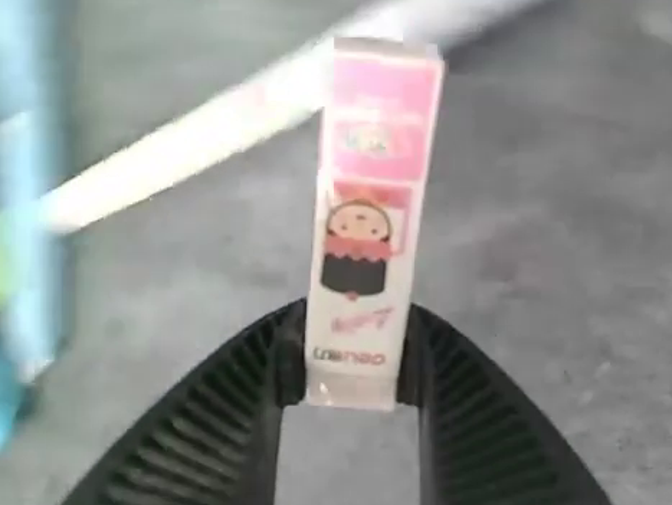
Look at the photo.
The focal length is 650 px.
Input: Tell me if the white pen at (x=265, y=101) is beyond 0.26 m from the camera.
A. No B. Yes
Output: A.
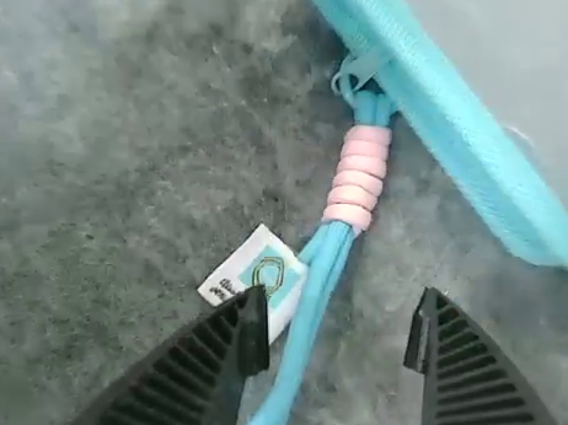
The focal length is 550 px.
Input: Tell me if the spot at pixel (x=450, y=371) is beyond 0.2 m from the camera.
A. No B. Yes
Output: A.
